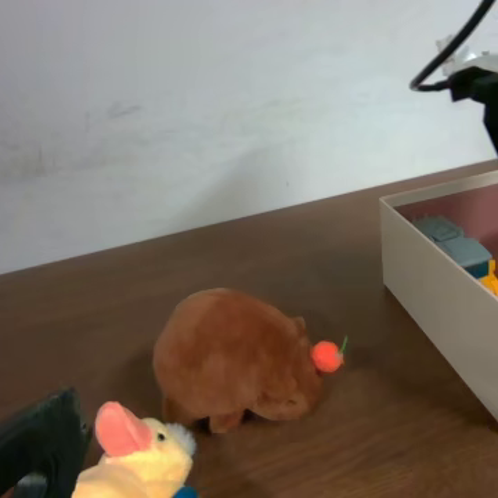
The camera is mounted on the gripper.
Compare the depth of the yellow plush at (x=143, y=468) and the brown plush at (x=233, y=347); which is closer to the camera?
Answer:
yellow plush
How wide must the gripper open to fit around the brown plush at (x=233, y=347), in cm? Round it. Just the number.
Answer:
10
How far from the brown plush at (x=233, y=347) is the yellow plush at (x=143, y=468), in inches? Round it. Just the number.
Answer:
3
